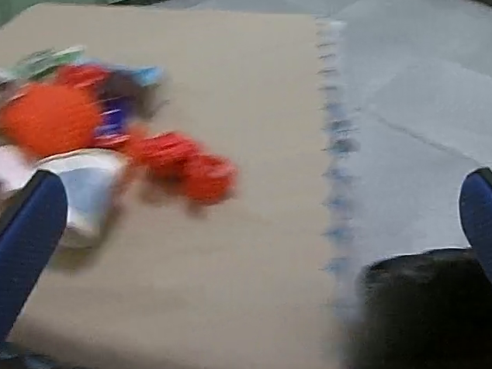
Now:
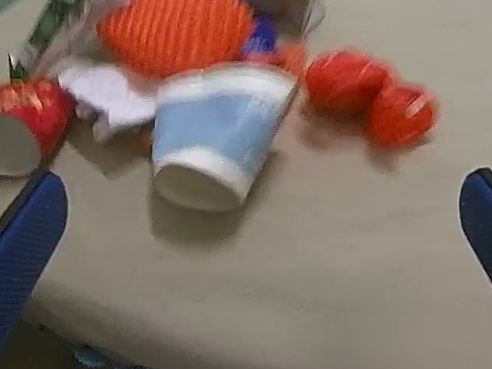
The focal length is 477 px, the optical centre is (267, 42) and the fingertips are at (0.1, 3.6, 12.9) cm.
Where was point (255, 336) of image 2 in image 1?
[104, 328]
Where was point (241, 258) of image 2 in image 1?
[96, 278]
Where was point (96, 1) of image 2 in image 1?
out of view
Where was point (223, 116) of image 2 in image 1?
[75, 185]
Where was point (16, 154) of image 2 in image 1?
out of view
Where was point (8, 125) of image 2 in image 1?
out of view
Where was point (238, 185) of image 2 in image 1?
[86, 231]
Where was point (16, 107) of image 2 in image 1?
out of view
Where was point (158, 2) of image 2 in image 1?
[37, 98]
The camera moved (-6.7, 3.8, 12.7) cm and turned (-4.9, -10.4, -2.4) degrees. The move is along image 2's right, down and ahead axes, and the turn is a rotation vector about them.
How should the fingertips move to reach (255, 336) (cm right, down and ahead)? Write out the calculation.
Match in image 1: (104, 328)
Lens distortion: too large to triangulate
Depth ~ 19.3 cm
Right of the camera ~ -0.5 cm
Down from the camera ~ 13.8 cm
From the fingertips = (right, down, depth) - fingertips = (-0.5, 13.8, 19.3) - (0.1, 3.6, 12.9) = (-0.6, 10.2, 6.4) cm
Between the fingers? no
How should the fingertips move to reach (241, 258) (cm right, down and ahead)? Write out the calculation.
Match in image 1: (96, 278)
Lens distortion: too large to triangulate
Depth ~ 23.1 cm
Right of the camera ~ -1.3 cm
Down from the camera ~ 11.3 cm
From the fingertips = (right, down, depth) - fingertips = (-1.3, 11.3, 23.1) - (0.1, 3.6, 12.9) = (-1.4, 7.7, 10.2) cm
Between the fingers? no
